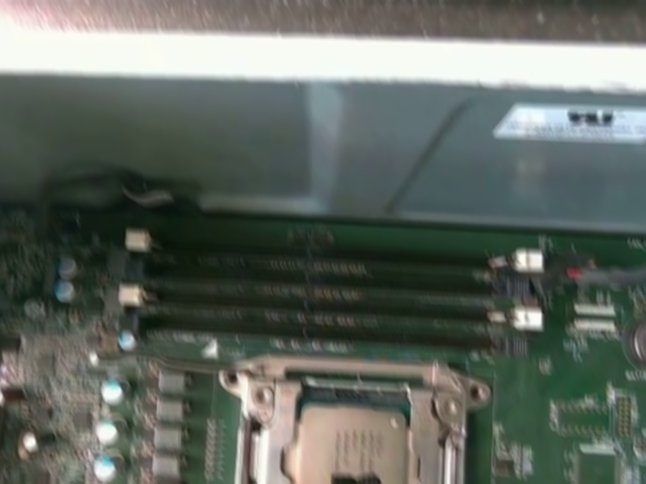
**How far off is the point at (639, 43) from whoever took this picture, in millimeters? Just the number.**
63

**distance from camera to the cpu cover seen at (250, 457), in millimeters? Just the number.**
194

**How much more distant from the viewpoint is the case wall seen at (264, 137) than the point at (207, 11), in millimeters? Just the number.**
72

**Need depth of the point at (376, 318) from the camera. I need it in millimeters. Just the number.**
204

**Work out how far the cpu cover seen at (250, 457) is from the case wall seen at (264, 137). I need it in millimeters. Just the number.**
123

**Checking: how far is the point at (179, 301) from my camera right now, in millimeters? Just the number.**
203

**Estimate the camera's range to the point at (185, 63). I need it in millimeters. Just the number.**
62

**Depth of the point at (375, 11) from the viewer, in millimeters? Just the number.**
63

